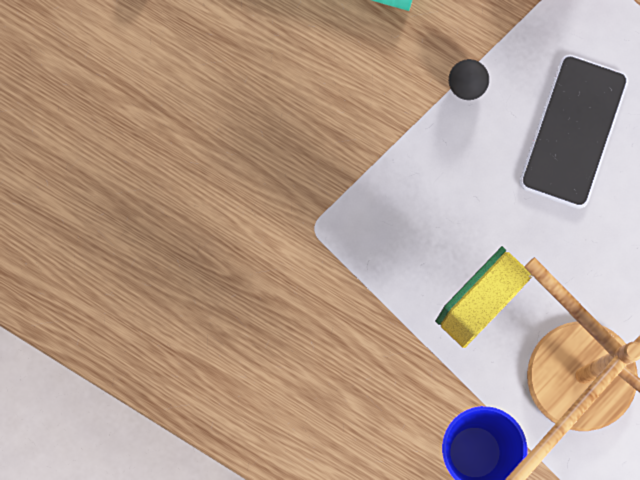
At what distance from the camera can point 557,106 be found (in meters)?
1.495

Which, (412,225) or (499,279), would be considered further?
(412,225)

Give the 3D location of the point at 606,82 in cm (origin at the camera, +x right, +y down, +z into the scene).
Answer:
(27.9, -15.3, 149.9)

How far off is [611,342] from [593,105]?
0.326m

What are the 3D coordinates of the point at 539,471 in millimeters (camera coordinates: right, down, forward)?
(206, 217, 1445)

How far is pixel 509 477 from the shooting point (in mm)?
1167

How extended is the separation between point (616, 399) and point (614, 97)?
293 mm

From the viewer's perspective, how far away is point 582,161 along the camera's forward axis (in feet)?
4.874

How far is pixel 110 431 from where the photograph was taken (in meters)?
2.348

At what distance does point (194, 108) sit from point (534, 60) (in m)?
0.337

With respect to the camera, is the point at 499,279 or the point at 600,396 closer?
the point at 499,279

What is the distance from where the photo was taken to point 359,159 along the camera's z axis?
1495 mm

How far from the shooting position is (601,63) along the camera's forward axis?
151.0 cm

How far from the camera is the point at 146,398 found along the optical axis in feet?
4.781

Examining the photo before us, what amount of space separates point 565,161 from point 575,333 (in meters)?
0.167

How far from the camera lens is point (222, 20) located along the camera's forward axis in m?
1.519
